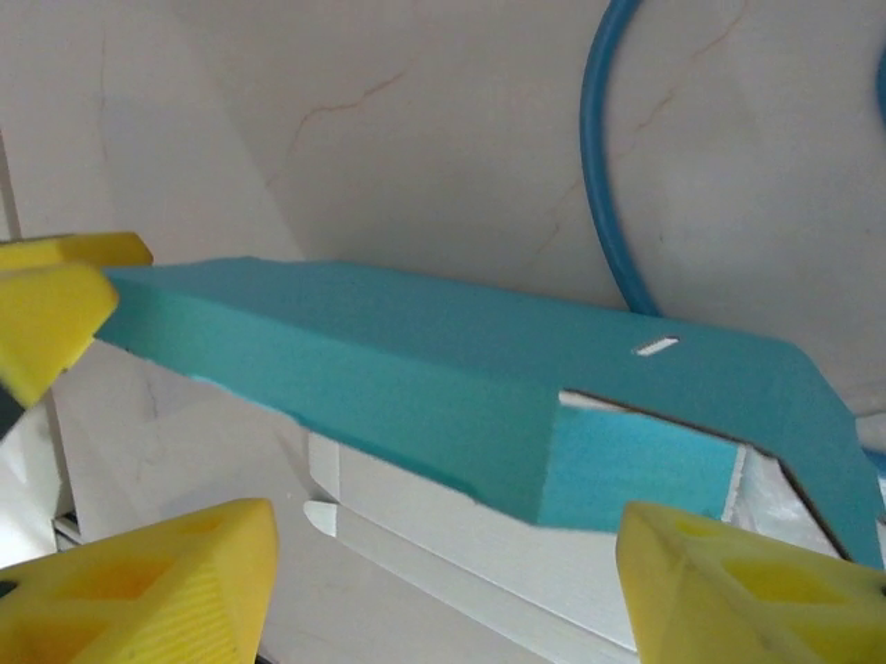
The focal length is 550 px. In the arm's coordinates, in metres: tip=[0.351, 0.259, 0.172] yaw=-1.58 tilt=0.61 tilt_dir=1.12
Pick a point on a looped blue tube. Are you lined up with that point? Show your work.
Looped blue tube: pixel (595, 166)
Spot straight below the gripper: (513, 468)
Offset right in the picture ≈ -0.026 m, ignoring height (the point only appears right of the landing spot because of the viewpoint)
Offset up in the picture ≈ 0.071 m
Picture right, in the arm's axes = (cos(yaw), sin(yaw)) = (cos(-1.58), sin(-1.58)) = (-0.009, -1.000)
Picture up, in the arm's axes = (-sin(yaw), cos(yaw)) = (1.000, -0.009)
Move = offset right * picture right + offset up * picture up = -0.026 * (-0.009, -1.000) + 0.071 * (1.000, -0.009) = (0.071, 0.025) m
New position = tip + move = (0.351, 0.259) + (0.071, 0.025) = (0.422, 0.284) m
Length of the move = sqrt(0.071^2 + 0.025^2) = 0.075 m
Lined up (within 0.02 m)? 0.075 >= 0.02, so no
